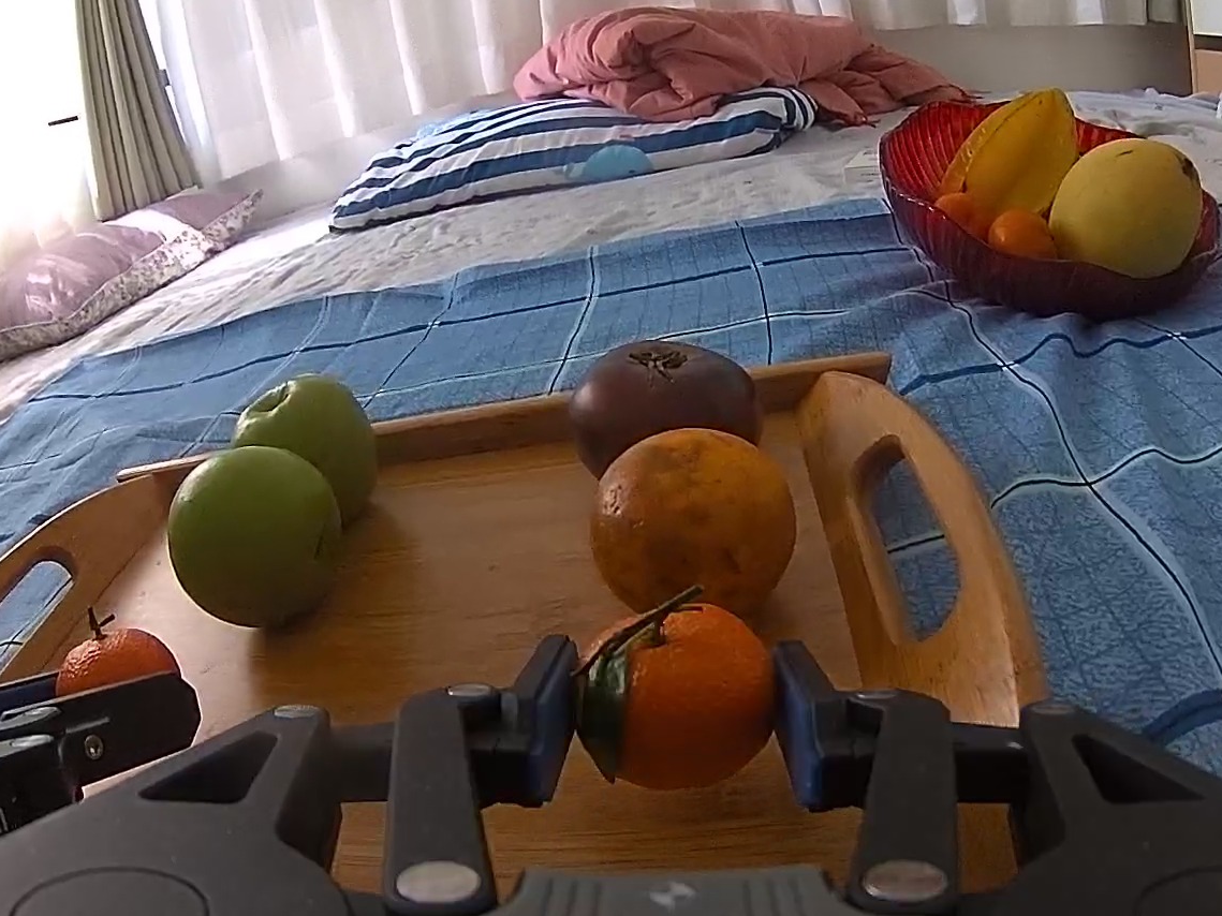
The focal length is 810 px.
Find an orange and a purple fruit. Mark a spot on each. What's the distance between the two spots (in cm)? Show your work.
Orange: at (693, 522), depth ~ 19.1 cm
Purple fruit: at (665, 405), depth ~ 25.4 cm
Gap across the image ~ 3.3 cm
Depth gap = 25.4 - 19.1 = 6.3 cm
Distance = sqrt(gap across the image**2 + depth gap**2) = sqrt(3.3**2 + 6.3**2) = 7.1 cm
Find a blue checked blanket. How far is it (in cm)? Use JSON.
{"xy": [1220, 475], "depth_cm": 23.3}
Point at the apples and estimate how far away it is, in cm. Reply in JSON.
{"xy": [255, 532], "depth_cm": 21.9}
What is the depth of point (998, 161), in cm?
42.5
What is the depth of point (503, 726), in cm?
9.5
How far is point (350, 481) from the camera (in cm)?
28.2
